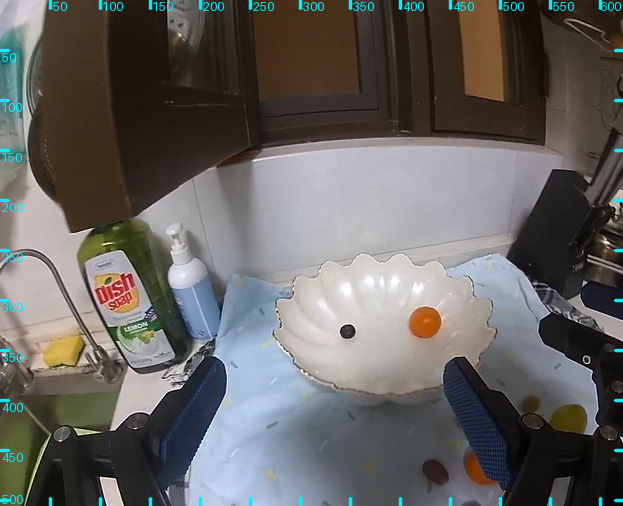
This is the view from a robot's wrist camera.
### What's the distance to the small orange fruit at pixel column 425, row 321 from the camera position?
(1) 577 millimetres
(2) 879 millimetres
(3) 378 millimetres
(3)

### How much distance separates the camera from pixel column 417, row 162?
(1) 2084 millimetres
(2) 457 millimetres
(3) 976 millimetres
(2)

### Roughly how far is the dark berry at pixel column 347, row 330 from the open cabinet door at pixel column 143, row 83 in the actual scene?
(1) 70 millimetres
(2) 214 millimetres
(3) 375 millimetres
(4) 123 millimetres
(3)

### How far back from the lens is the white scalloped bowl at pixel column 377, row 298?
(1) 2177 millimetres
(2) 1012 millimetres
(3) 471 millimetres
(3)

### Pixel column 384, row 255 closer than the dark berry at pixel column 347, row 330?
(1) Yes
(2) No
(2)

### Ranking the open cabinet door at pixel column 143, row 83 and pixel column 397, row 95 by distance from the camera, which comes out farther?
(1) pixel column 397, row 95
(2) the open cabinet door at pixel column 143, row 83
(1)

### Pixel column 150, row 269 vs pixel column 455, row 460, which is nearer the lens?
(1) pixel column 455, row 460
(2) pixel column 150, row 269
(1)

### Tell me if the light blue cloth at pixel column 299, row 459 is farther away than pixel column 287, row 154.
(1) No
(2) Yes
(1)

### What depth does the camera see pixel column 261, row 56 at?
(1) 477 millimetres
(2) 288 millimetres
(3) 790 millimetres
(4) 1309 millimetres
(1)

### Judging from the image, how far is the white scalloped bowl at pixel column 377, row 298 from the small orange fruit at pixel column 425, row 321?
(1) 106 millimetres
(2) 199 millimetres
(1)

